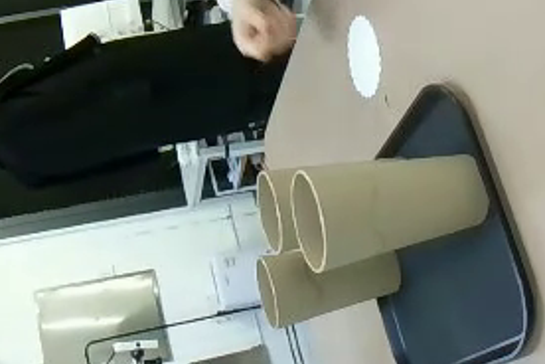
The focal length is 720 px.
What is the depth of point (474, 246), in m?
0.653
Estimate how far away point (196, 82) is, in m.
2.455
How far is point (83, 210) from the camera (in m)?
4.203
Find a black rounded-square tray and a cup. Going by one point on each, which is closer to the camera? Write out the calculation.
Black rounded-square tray: pixel (459, 319), depth ≈ 71.8 cm
Cup: pixel (356, 210), depth ≈ 56.5 cm
Comparison: 56.5 < 71.8
Answer: cup
